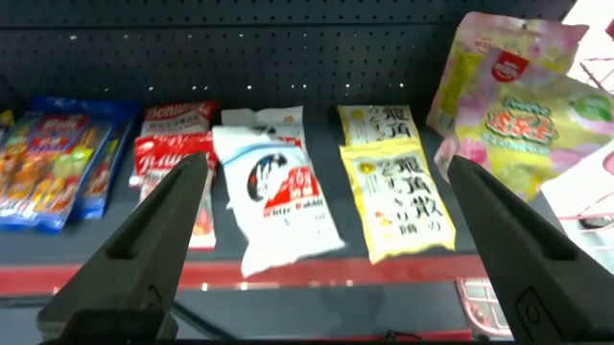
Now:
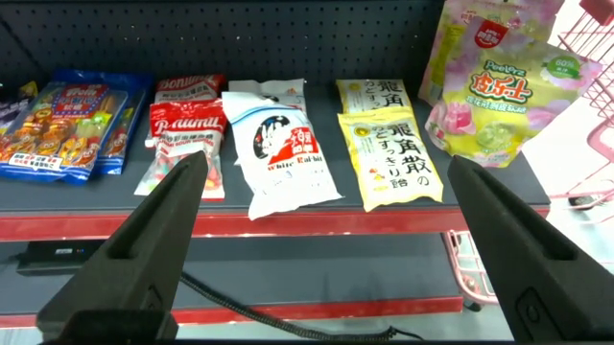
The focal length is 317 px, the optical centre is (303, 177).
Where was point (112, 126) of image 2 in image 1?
[93, 162]
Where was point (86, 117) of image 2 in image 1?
[65, 153]
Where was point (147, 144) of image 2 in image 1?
[132, 182]
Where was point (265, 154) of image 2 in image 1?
[260, 197]
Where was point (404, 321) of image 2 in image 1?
out of view
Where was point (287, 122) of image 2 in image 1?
[284, 161]
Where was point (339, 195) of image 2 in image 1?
[341, 243]
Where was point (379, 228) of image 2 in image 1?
[385, 277]
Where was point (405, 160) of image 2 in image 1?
[414, 201]
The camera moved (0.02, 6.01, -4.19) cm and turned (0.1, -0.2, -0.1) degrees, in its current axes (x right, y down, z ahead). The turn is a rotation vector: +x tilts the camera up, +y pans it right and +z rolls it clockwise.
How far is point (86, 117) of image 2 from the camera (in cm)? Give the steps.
In image 1: (65, 153)
Lens distortion: small
Corrected for the turn = (65, 153) rotated by (-0.1, 0.2, 0.1) degrees = (67, 153)
Disparity in y = 153 − 117 = 36 px
Pixels from centre = 153 − 177 = -24 px
Depth = (focal length × move down − pixels from centre × move ahead) ÷ disparity = (317 × 6.01 − (-24) × (-4.19)) ÷ 36 = (1905.17 − 100.56) ÷ 36 = 1804.61 ÷ 36 = 50.1 cm
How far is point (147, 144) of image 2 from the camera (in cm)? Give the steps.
In image 1: (132, 182)
Lens distortion: small
Corrected for the turn = (132, 182) rotated by (-0.1, 0.2, 0.1) degrees = (133, 182)
Disparity in y = 182 − 144 = 38 px
Pixels from centre = 182 − 177 = 5 px
Depth = (focal length × move down − pixels from centre × move ahead) ÷ disparity = (317 × 6.01 − 5 × (-4.19)) ÷ 38 = (1905.17 − (-20.95)) ÷ 38 = 1926.12 ÷ 38 = 50.7 cm
